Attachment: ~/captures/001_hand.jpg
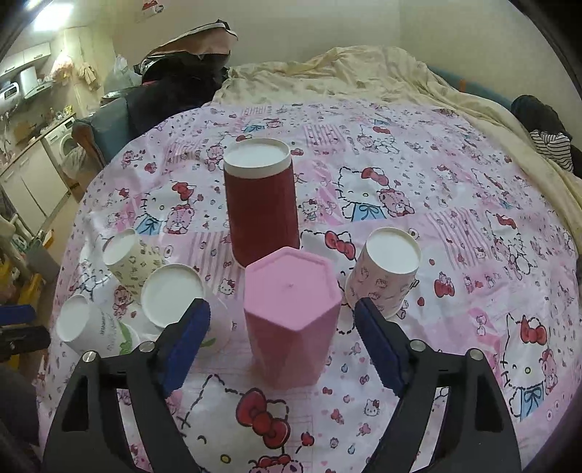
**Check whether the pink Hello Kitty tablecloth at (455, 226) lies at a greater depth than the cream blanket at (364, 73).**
no

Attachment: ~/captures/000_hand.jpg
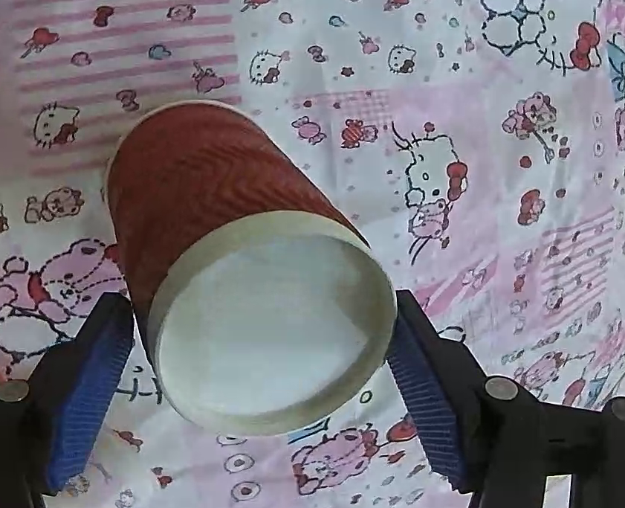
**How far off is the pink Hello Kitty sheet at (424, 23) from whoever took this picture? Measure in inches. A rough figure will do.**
9 inches

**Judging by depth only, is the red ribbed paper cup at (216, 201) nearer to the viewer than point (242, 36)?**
yes

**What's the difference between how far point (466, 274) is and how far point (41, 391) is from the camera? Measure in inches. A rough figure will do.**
8 inches

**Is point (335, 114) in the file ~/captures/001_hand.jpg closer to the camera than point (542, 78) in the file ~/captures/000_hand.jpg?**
no

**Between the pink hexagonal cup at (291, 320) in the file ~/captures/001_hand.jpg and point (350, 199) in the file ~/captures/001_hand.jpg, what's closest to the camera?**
the pink hexagonal cup at (291, 320) in the file ~/captures/001_hand.jpg

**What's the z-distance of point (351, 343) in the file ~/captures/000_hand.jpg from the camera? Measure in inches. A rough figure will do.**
4 inches

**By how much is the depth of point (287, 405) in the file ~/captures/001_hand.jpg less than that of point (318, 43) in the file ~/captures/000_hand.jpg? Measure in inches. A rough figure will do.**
2 inches

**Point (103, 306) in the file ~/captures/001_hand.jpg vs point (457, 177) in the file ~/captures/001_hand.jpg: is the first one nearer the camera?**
yes

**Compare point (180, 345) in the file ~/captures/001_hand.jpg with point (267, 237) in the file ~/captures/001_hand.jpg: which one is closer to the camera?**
point (180, 345) in the file ~/captures/001_hand.jpg

